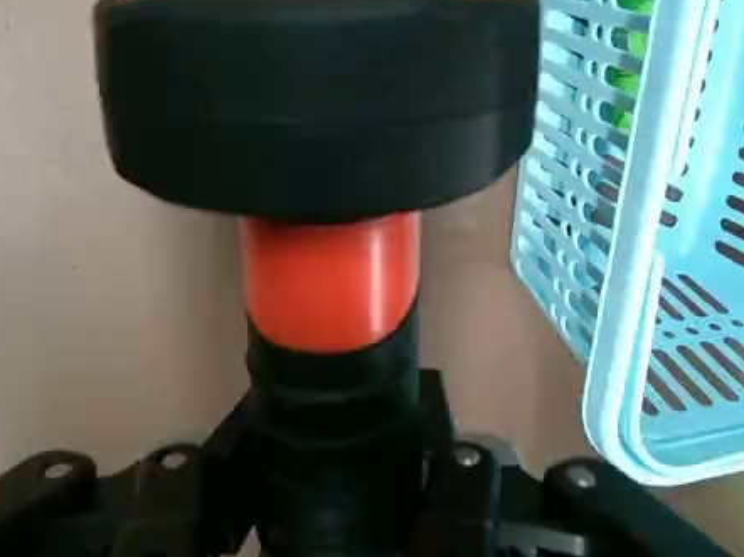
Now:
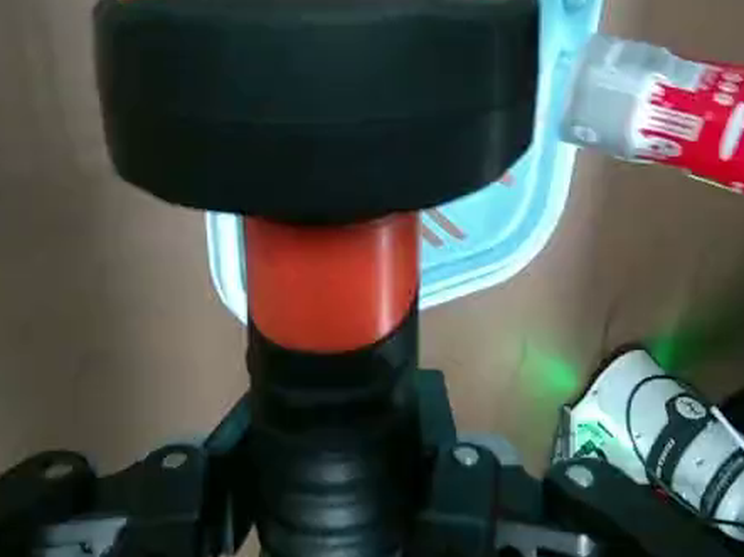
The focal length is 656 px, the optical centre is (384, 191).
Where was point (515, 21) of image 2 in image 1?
on the gripper
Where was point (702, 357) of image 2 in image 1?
out of view
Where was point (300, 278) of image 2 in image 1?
moved
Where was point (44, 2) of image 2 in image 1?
hidden
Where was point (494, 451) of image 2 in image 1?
on the gripper
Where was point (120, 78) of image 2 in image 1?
on the gripper
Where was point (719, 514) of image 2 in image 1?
out of view
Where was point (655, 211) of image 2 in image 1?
out of view
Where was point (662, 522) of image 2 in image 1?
on the gripper
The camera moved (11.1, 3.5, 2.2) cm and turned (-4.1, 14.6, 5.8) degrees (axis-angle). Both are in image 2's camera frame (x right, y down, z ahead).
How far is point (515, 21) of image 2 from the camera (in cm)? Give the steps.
In image 1: it moves with the camera, so can't triangulate
Depth ≈ 8.6 cm
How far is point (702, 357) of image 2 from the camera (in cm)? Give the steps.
In image 1: out of view, so can't triangulate
Depth ≈ 108.7 cm
